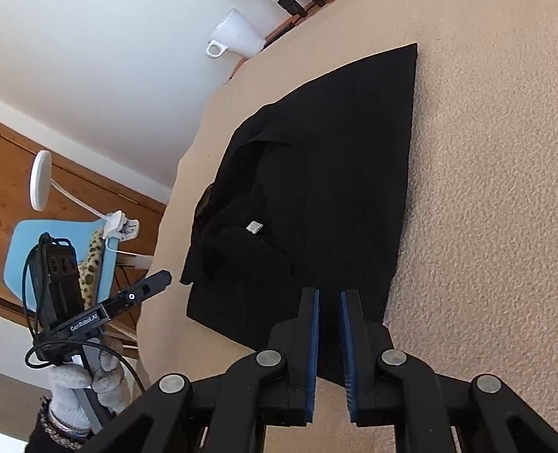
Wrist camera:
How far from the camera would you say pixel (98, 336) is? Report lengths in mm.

About 280 mm.

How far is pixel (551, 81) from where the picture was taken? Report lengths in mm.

About 100 mm.

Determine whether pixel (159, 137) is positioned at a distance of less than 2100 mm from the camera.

Yes.

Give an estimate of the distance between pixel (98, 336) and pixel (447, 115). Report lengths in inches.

About 14.5 in.

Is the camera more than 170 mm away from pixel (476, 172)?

No.

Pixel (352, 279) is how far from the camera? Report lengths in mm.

About 154 mm.

